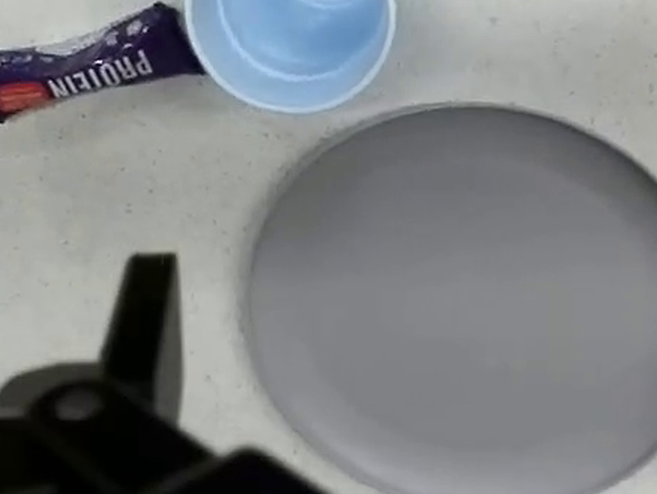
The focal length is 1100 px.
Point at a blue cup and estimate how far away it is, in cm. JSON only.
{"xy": [291, 9], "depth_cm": 53.3}
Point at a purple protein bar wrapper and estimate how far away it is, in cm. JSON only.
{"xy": [71, 65], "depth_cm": 59.8}
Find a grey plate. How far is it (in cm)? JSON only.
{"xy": [486, 307], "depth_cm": 62.4}
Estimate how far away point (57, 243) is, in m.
0.675
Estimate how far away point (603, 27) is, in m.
0.559
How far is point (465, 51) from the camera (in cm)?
57.9
